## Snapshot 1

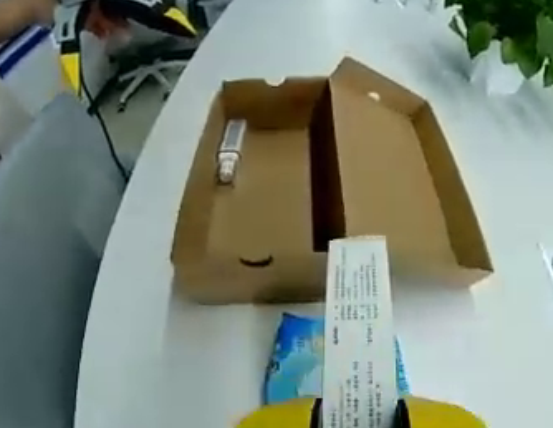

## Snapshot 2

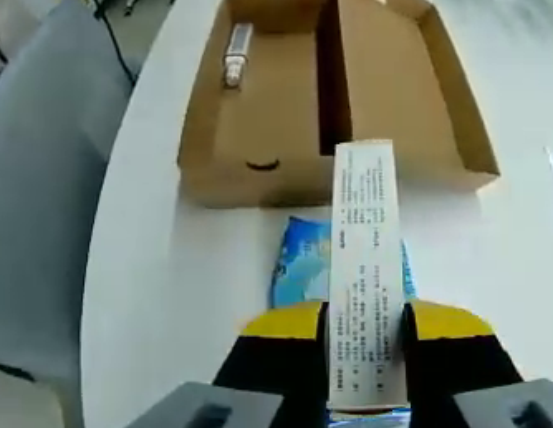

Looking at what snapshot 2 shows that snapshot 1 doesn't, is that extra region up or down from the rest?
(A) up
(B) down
B
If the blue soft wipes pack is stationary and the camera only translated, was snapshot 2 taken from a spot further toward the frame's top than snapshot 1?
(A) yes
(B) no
B
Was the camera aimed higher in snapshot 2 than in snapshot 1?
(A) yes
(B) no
B
